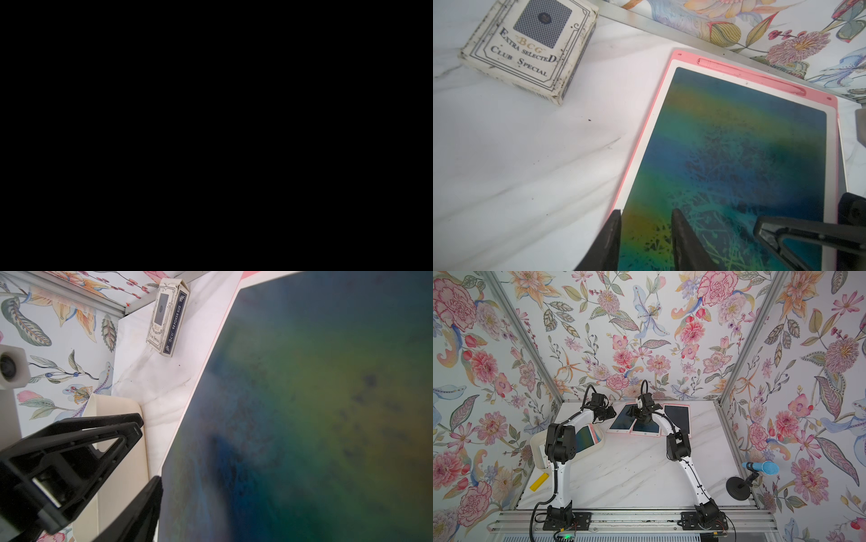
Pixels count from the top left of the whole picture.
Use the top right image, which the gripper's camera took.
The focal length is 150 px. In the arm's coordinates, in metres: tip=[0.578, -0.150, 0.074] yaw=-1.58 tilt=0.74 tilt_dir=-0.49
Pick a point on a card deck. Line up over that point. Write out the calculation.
Card deck: at (527, 47)
Going straight down, the gripper lands at: (627, 200)
Error right in the image ≈ -0.085 m
Error up in the image ≈ 0.113 m
Image right, in the arm's axes = (cos(yaw), sin(yaw)) = (cos(-1.58), sin(-1.58)) = (-0.009, -1.000)
Image up, in the arm's axes = (-sin(yaw), cos(yaw)) = (1.000, -0.009)
Move = error right × image right + error up × image up = -0.085 × (-0.009, -1.000) + 0.113 × (1.000, -0.009) = (0.114, 0.084) m
New position = tip + move = (0.578, -0.150) + (0.114, 0.084) = (0.692, -0.066) m
Distance to move = √(0.114² + 0.084²) = 0.142 m
Lined up already (within 0.02 m)? 0.142 ≥ 0.02, so no
